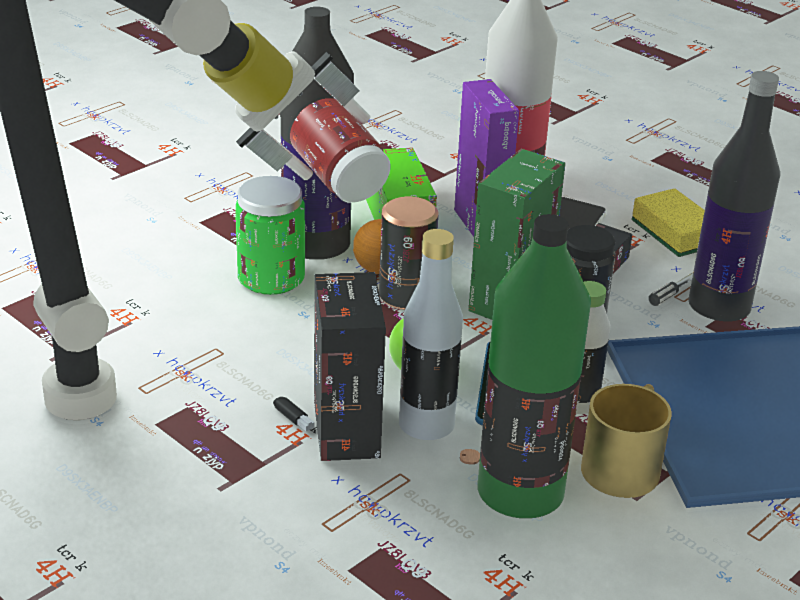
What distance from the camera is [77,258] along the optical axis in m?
1.38

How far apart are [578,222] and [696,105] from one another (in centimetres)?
44.3

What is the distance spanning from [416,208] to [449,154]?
1.283 ft

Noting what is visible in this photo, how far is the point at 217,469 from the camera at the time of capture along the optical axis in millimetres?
1409

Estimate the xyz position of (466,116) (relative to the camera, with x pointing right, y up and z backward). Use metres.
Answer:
(0.084, 0.232, -1.761)

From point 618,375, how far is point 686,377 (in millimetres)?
76

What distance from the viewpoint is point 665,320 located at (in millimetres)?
1661

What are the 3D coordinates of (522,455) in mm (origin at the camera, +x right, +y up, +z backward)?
(116, -148, -1322)

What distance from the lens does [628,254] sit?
176.9cm

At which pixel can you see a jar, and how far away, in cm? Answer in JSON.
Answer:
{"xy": [340, 150], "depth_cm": 146.2}

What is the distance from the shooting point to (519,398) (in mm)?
1287

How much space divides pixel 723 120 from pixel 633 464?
2.953ft

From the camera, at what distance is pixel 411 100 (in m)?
2.13

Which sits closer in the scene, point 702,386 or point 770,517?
point 770,517

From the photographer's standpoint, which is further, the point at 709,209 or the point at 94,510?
the point at 709,209

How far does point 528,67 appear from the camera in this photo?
1.75m

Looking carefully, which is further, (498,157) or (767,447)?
(498,157)

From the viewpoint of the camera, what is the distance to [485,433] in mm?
1346
